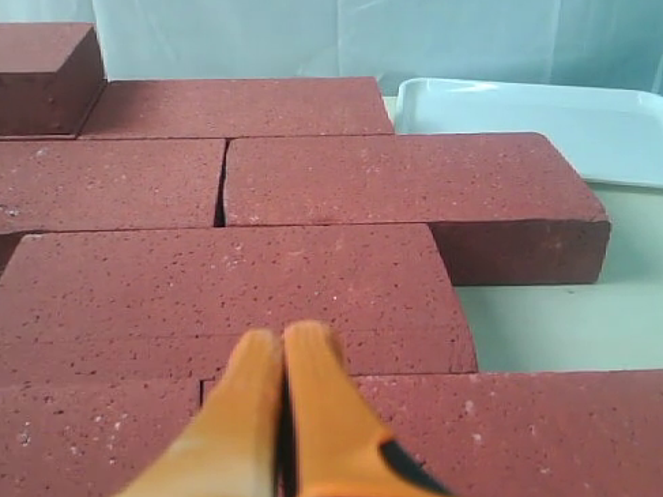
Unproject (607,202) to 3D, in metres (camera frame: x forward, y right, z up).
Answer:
(0.527, 0.210, 0.036)

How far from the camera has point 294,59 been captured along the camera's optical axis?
0.682 meters

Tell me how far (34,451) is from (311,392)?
0.209 m

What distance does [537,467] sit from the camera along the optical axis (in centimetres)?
26.4

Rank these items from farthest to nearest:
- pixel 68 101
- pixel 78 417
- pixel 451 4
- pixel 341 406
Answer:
1. pixel 451 4
2. pixel 68 101
3. pixel 78 417
4. pixel 341 406

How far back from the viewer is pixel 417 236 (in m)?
0.392

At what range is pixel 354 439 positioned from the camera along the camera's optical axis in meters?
0.083

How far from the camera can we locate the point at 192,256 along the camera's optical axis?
0.368 meters

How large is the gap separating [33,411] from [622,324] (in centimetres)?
32.6

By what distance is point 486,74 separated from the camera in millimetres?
707

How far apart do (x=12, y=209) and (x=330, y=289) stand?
0.670 feet

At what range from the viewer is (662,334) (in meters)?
0.410

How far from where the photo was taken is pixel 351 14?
0.661m

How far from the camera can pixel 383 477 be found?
76mm

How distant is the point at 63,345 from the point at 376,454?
0.875 ft

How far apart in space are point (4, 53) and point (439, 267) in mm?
350

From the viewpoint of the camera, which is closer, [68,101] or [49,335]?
[49,335]

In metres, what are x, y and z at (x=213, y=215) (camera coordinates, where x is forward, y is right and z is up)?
(0.402, -0.072, 0.020)

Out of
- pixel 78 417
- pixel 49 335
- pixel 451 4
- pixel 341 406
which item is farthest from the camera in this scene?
pixel 451 4

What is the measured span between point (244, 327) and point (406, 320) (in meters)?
0.079

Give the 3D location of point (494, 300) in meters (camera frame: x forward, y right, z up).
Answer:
(0.428, 0.101, -0.032)

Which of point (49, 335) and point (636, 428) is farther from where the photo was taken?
point (49, 335)
